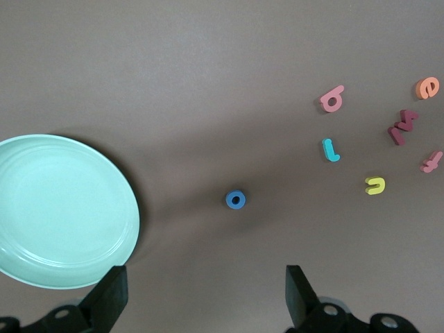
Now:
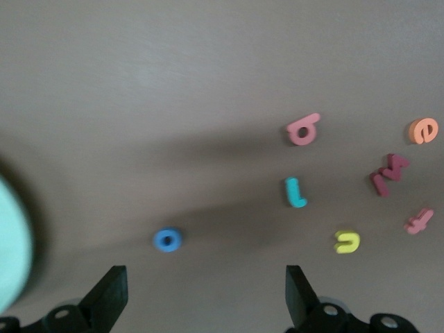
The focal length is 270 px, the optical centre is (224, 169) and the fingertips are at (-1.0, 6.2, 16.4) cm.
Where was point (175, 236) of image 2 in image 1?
[241, 196]
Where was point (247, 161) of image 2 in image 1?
[291, 129]
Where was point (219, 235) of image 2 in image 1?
[275, 191]
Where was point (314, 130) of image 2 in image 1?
[341, 99]
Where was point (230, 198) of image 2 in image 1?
[281, 160]
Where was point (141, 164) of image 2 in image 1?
[212, 140]
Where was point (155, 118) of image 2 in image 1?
[218, 104]
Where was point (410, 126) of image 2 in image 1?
[416, 86]
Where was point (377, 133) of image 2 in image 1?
[390, 95]
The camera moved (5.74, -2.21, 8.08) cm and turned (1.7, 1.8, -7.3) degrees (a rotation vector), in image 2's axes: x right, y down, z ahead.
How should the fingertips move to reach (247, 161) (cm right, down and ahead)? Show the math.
In image 1: (291, 129)
Lens distortion: small
Without the rotation = (291, 129) rotated by (-1.7, -1.8, 7.3) degrees = (286, 146)
Shift in x = 286 - 247 = 39 px
Pixels from centre = 286 - 224 = 62 px
Depth = (focal length * move right - pixels from centre * move ahead) / shift = (270 * 5.74 - 62 * 8.08) / 39 = (1549.8 - 500.96) / 39 = 1048.84 / 39 = 26.9 cm
Right of the camera = (x - centre x) * depth / focal length = (247 - 224) * 26.9 / 270 = 2.3 cm
Down from the camera = (y - centre y) * depth / focal length = (161 - 169) * 26.9 / 270 = -0.8 cm
Offset = (right, down, depth) - fingertips = (2.3, -0.8, 26.9) - (-1.0, 6.2, 16.4) = (3.3, -7.0, 10.5) cm
Between the fingers? no
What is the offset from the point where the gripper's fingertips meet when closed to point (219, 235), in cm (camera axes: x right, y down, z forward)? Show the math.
In image 1: (275, 191)
Lens distortion: small
Without the rotation = (275, 191) rotated by (-1.7, -1.8, 7.3) degrees = (263, 205)
Shift in x = 263 - 219 = 44 px
Pixels from centre = 263 - 224 = 39 px
Depth = (focal length * move right - pixels from centre * move ahead) / shift = (270 * 5.74 - 39 * 8.08) / 44 = (1549.8 - 315.12) / 44 = 1234.68 / 44 = 28.1 cm
Right of the camera = (x - centre x) * depth / focal length = (219 - 224) * 28.1 / 270 = -0.5 cm
Down from the camera = (y - centre y) * depth / focal length = (235 - 169) * 28.1 / 270 = 6.9 cm
Offset = (right, down, depth) - fingertips = (-0.5, 6.9, 28.1) - (-1.0, 6.2, 16.4) = (0.5, 0.7, 11.7) cm
Between the fingers? no
